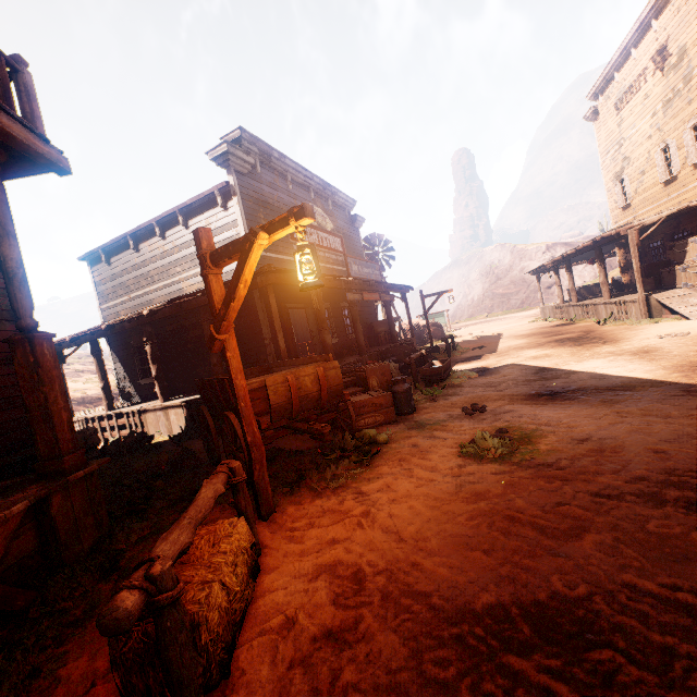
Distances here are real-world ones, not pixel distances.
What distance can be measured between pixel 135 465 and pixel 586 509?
7.63 m

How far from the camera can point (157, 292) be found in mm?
12695

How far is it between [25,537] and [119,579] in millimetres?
1048

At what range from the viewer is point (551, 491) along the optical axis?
3.36 m

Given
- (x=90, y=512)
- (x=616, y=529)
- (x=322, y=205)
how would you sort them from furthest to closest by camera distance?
(x=322, y=205), (x=90, y=512), (x=616, y=529)

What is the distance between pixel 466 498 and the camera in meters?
3.55

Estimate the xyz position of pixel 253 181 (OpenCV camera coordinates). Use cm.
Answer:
(-317, -557, 1160)

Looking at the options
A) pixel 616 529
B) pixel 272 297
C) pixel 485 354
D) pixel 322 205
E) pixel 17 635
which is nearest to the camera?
pixel 616 529

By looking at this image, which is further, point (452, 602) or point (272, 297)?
point (272, 297)

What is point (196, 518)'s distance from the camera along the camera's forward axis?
2.40m

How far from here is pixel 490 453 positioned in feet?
14.1

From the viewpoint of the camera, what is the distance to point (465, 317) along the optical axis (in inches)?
2352

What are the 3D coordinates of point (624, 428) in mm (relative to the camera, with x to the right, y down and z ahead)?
(3466, 1005, 4375)

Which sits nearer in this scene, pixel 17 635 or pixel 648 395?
pixel 17 635

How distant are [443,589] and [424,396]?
629 cm

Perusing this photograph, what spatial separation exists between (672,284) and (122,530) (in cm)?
1895

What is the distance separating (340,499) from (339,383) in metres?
1.60

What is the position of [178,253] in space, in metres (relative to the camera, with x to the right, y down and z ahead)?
(-5.88, -3.29, 12.02)

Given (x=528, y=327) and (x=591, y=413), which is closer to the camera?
(x=591, y=413)

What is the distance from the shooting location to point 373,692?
72.7 inches

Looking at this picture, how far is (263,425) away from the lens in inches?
177

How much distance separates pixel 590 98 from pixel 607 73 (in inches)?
87.3

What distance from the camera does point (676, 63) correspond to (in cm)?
1425
